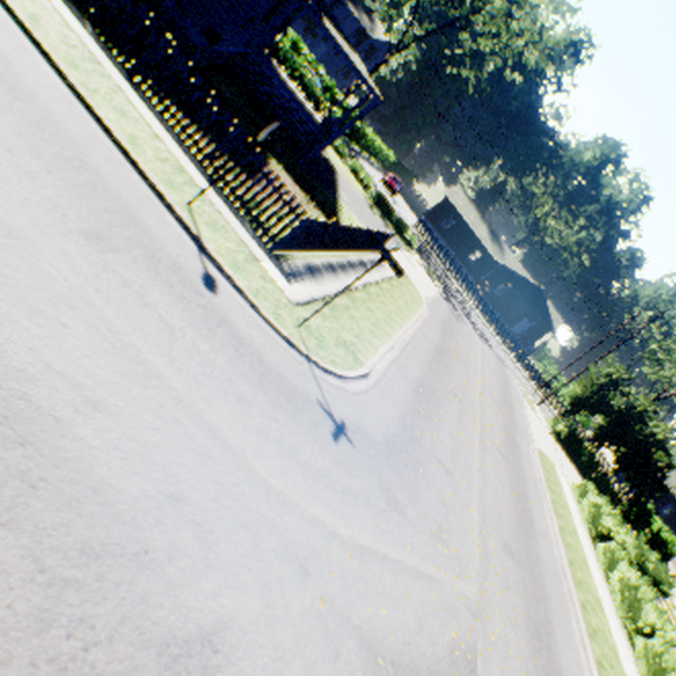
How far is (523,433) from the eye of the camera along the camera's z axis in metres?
31.9

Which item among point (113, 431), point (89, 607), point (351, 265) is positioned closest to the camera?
point (89, 607)

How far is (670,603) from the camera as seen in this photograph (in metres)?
31.6

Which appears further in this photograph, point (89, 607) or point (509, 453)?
point (509, 453)

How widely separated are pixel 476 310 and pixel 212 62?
128 feet

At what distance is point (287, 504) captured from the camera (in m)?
8.59

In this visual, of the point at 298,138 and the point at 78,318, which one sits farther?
the point at 298,138

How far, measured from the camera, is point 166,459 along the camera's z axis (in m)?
7.26

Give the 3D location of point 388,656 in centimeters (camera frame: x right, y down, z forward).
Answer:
(66, 394, 802)

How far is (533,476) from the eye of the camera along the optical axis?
85.6 feet

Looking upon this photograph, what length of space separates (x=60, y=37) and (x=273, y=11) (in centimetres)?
1444

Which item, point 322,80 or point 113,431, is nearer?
point 113,431

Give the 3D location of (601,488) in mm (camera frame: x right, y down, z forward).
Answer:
(19304, 11039, 44956)

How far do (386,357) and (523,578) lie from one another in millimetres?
6979

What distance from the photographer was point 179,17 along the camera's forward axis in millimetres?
21963

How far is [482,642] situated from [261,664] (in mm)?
5728

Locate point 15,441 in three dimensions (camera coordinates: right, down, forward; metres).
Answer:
(-2.53, 0.85, 5.86)

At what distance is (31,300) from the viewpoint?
7381mm

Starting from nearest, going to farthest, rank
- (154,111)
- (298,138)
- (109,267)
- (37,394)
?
(37,394), (109,267), (154,111), (298,138)

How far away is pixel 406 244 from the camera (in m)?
45.8

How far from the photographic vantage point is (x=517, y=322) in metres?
76.4

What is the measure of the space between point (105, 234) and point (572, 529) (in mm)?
21444

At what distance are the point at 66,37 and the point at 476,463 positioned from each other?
14.1 m
